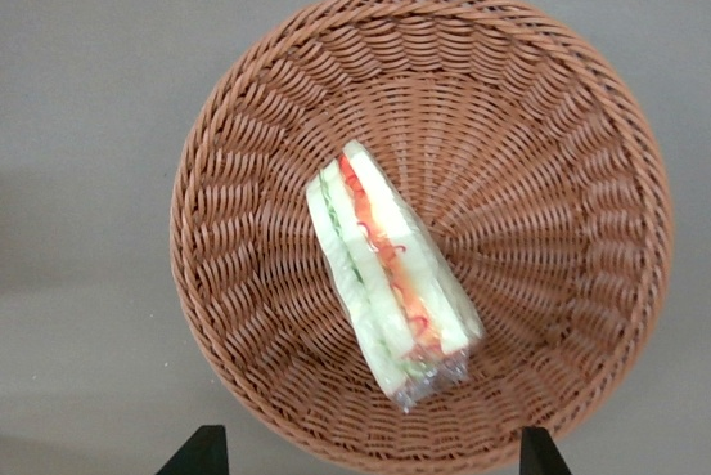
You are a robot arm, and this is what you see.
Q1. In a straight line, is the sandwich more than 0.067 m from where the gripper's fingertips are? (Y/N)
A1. Y

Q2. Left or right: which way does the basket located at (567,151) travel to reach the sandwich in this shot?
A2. Left

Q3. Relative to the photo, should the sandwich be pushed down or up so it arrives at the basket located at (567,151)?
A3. Up

